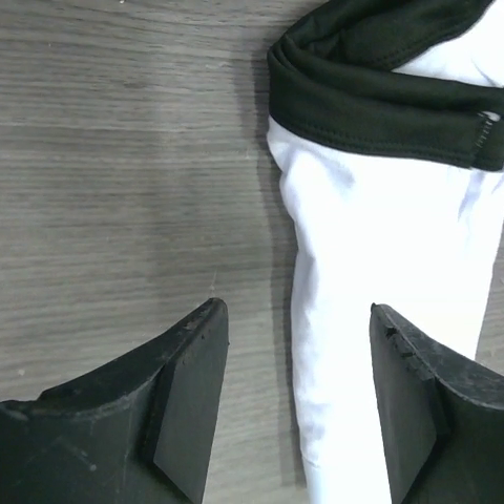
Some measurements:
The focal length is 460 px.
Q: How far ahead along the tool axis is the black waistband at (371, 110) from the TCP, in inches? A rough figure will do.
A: 2
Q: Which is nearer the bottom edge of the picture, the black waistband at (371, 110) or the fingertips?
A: the fingertips
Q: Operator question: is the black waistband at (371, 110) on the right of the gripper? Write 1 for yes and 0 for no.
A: 1
